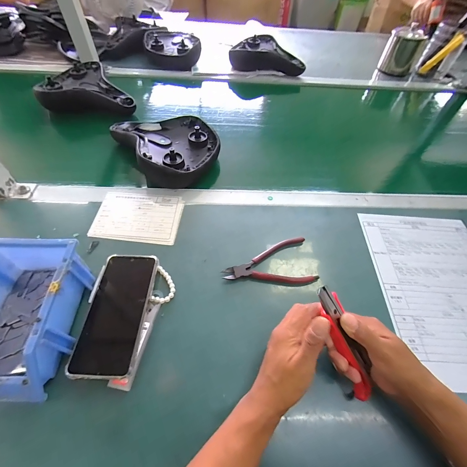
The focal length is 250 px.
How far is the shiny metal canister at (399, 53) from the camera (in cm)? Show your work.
Edges: (414, 23), (391, 75)
Real size across the line of sight ≈ 19.8 cm
Size in pixels = √((414 − 391)² + (75 − 23)²) = 57 px
Distance from the camera = focal length × real size ÷ size in pixels = 250 × 19.8 ÷ 57 = 86.8 cm
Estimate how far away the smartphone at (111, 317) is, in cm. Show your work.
Edges: (139, 255), (97, 378)
Real size across the line of sight ≈ 17.7 cm
Size in pixels = √((139 − 97)² + (378 − 255)²) = 130 px
Distance from the camera = focal length × real size ÷ size in pixels = 250 × 17.7 ÷ 130 = 34.0 cm
